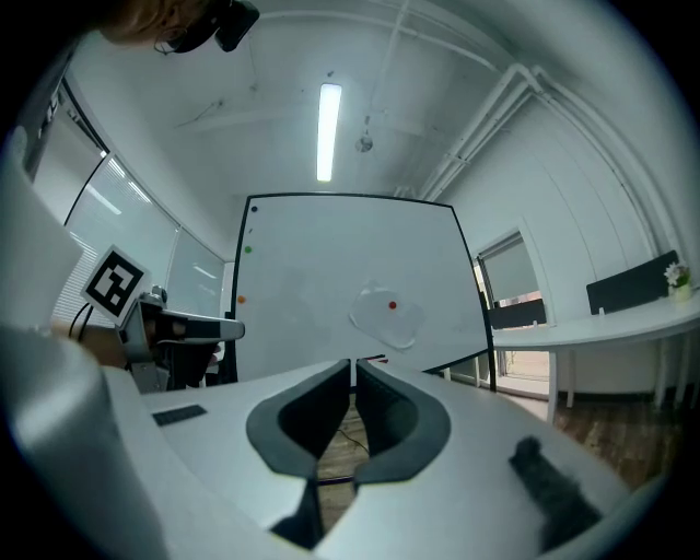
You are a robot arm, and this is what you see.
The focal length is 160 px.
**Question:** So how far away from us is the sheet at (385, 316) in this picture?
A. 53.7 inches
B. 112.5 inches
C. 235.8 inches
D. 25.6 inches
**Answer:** D. 25.6 inches

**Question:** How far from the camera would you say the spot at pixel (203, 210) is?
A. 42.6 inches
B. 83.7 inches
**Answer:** B. 83.7 inches

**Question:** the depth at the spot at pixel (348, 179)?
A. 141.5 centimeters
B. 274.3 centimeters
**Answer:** B. 274.3 centimeters

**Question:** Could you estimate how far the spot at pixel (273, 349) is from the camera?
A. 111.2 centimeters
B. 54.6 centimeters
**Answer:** B. 54.6 centimeters

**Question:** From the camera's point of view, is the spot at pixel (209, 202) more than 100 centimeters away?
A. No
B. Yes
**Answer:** B. Yes

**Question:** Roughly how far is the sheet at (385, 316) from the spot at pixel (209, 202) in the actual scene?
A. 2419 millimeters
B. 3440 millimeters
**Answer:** B. 3440 millimeters

